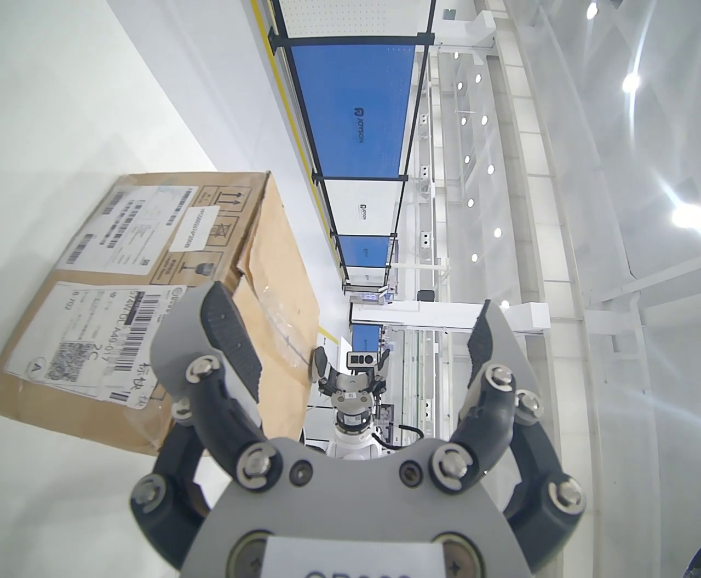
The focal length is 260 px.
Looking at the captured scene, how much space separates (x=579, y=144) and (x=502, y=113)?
224.6 centimetres

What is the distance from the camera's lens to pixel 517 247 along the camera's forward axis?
5.960 m

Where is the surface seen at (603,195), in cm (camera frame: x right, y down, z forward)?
(411.4, -157.8, 411.5)

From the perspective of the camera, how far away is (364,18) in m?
1.662

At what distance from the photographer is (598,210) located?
4258 mm

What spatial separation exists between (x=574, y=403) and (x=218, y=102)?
6.580 metres

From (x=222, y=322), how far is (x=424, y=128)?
8060mm

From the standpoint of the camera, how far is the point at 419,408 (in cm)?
695.9

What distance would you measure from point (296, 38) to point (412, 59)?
2.848 ft

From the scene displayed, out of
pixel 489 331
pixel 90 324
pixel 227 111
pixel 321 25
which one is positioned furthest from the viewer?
pixel 321 25

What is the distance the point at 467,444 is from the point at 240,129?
6.415 feet

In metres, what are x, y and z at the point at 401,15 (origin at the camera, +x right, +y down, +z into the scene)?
(0.289, -1.825, 1.625)

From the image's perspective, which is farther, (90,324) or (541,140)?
(541,140)

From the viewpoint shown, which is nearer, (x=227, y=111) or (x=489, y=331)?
(x=489, y=331)

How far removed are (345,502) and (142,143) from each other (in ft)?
1.286

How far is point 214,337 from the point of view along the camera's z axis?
8.2 cm

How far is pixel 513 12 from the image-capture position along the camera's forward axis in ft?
17.648

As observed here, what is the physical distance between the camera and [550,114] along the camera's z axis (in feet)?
16.832

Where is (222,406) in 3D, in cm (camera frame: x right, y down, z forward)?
(-3.6, 3.1, 6.8)

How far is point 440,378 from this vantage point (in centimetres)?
698.4

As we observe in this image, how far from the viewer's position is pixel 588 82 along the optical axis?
409.9 cm

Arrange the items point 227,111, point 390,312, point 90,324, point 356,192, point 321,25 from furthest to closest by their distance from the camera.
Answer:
1. point 390,312
2. point 356,192
3. point 321,25
4. point 227,111
5. point 90,324

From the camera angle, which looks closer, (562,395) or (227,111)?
(227,111)
